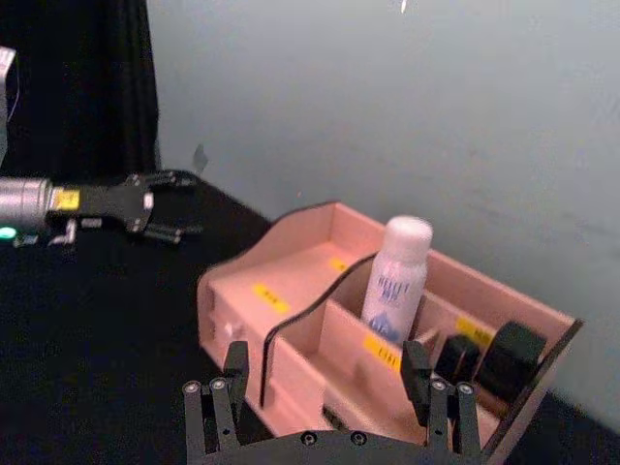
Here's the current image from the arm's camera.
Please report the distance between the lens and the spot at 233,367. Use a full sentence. The spot at 233,367 lies at roughly 145 mm from the camera.
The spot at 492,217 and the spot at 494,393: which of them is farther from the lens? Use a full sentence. Looking at the spot at 492,217 and the spot at 494,393, the one further back is the spot at 492,217.
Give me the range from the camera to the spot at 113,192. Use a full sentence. The distance from the camera to the spot at 113,192 is 411 mm.
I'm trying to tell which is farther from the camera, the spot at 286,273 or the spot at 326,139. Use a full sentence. Given the spot at 286,273 and the spot at 326,139, the farther one from the lens is the spot at 326,139.
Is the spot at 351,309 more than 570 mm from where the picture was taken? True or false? false
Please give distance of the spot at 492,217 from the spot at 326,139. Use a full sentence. The Euclidean distance from the spot at 492,217 to the spot at 326,139 measures 265 mm.
